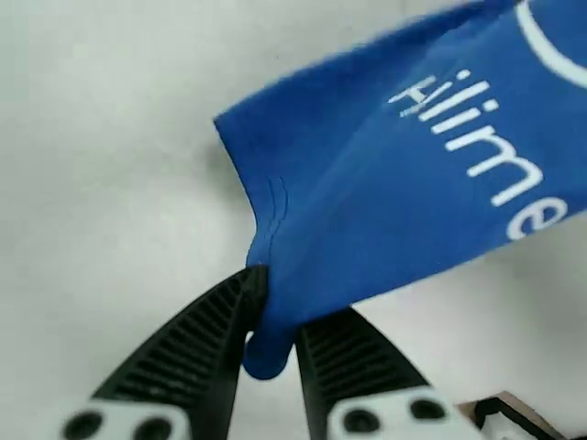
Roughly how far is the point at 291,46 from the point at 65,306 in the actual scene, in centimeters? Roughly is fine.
I'd say 21 centimeters.

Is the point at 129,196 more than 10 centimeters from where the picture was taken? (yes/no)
Yes

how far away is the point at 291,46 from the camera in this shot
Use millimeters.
Somewhere near 211 millimeters.

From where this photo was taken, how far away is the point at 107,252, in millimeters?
Close to 248 millimeters.

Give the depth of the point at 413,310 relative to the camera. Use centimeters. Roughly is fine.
Approximately 25 centimeters.

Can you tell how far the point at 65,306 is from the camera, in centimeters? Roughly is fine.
The camera is 26 centimeters from the point at 65,306.

